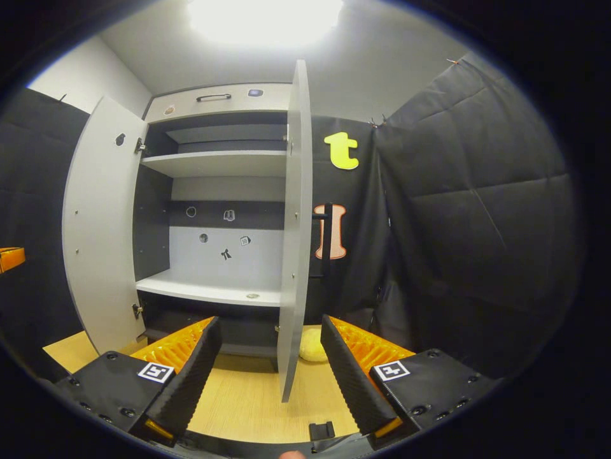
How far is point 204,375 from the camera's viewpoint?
0.079 m

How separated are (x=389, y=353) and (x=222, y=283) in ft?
2.183

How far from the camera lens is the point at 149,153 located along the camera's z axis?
1.517 feet

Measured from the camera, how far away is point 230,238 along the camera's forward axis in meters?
0.746

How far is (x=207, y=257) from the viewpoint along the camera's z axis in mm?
725

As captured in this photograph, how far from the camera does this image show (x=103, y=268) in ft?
0.953

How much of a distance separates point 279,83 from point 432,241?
0.864 metres

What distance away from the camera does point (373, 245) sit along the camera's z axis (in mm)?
1104

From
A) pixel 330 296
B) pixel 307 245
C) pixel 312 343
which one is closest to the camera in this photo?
pixel 307 245

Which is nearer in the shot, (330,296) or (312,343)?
(312,343)

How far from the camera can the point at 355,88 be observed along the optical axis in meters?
1.056

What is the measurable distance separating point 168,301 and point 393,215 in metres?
1.164

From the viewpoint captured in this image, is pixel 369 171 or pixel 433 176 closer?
pixel 433 176

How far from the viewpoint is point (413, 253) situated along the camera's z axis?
86.1cm

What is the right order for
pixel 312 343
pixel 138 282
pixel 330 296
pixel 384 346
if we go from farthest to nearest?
pixel 330 296
pixel 312 343
pixel 138 282
pixel 384 346

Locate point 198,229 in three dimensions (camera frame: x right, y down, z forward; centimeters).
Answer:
(-41.7, -0.3, 71.7)

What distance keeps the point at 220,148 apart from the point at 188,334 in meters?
0.822

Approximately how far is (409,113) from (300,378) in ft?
4.472

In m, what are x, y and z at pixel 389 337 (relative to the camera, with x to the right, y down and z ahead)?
(0.479, 0.634, 0.882)

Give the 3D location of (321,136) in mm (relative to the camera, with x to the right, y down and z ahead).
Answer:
(112, -612, 1084)

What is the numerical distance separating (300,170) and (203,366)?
255 mm

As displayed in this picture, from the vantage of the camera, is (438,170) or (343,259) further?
(343,259)

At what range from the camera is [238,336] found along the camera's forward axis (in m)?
0.556
